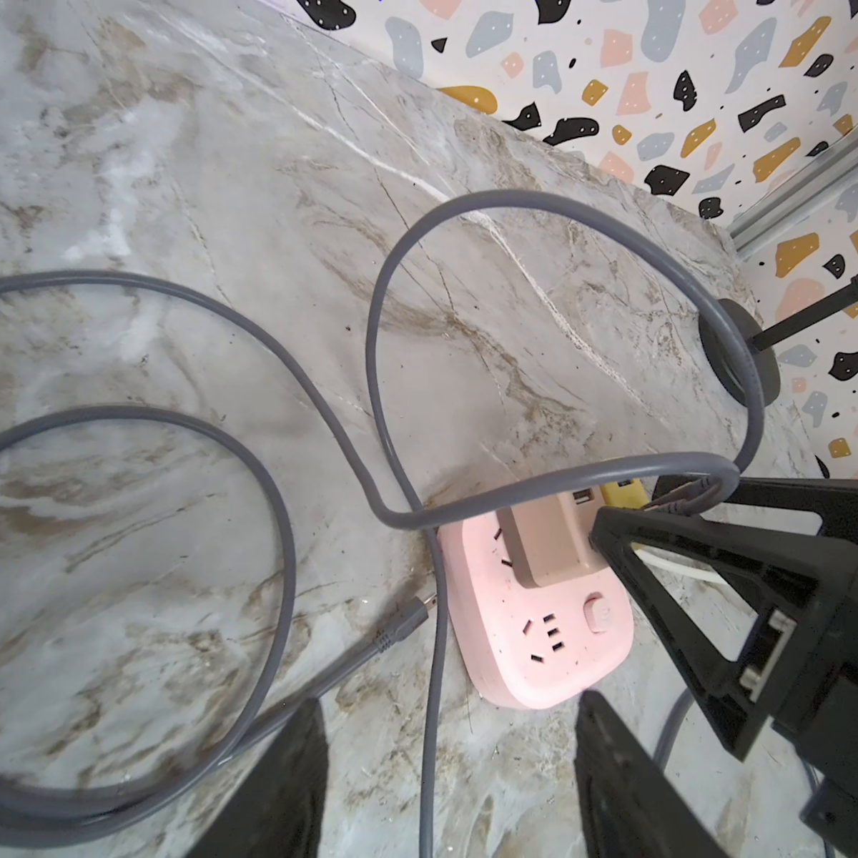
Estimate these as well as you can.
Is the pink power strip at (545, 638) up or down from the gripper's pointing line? down
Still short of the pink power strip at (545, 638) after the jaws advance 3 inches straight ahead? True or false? true
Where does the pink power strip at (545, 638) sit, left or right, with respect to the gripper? right
